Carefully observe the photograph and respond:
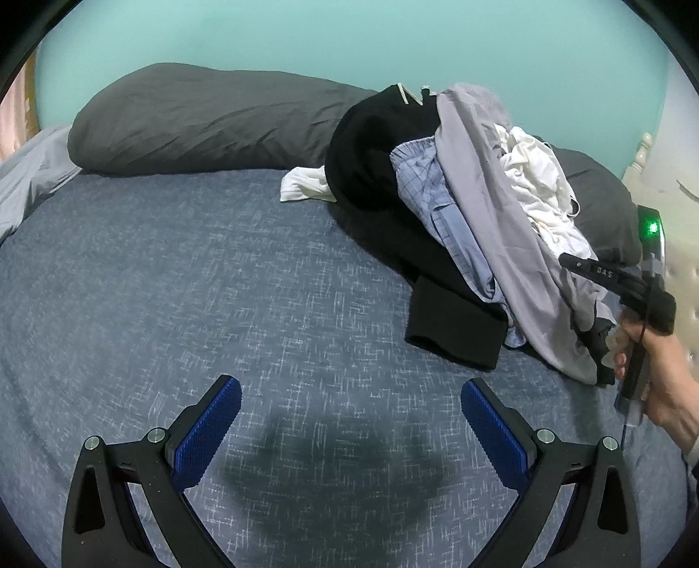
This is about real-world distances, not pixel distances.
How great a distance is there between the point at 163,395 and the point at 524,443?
0.253m

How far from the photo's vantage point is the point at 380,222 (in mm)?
330

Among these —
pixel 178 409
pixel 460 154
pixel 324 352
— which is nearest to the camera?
pixel 178 409

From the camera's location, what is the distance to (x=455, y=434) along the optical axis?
0.215 metres

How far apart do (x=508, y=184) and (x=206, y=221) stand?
1.360ft

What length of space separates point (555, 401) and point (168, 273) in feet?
1.676

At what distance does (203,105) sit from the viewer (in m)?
0.375

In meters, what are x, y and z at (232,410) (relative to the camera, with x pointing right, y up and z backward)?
(-0.051, -0.049, -0.102)

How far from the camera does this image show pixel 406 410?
22.6cm

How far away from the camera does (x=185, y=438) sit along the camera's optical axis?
0.212 ft

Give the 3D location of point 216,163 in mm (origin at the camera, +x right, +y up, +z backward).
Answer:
(-257, 256, -422)

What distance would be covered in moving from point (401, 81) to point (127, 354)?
84.2 centimetres

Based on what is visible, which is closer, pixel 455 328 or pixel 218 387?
pixel 218 387

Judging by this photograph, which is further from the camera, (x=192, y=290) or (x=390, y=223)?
(x=390, y=223)

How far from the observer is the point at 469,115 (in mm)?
285

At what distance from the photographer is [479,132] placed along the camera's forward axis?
27.9cm

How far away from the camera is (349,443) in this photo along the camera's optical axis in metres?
0.196
